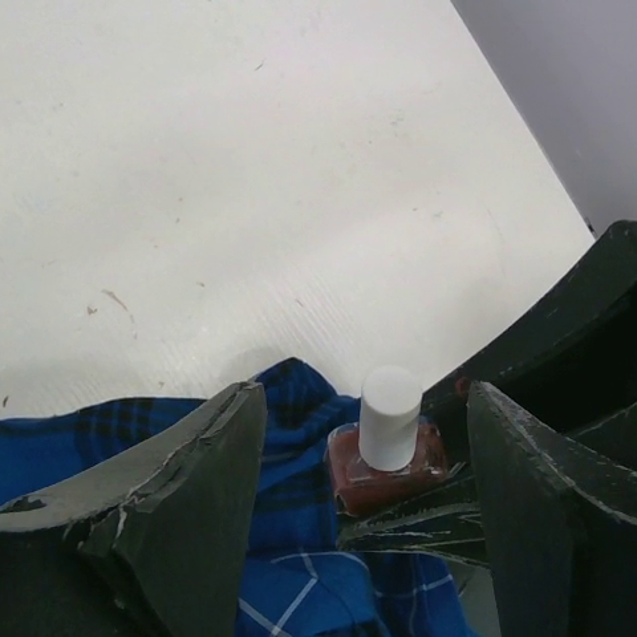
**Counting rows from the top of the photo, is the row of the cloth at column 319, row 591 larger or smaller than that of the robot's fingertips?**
Larger.

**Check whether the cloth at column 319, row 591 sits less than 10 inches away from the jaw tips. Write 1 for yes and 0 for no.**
1

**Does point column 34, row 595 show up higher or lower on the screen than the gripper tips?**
Lower.

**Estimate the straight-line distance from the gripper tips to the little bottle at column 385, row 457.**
2.1 centimetres.

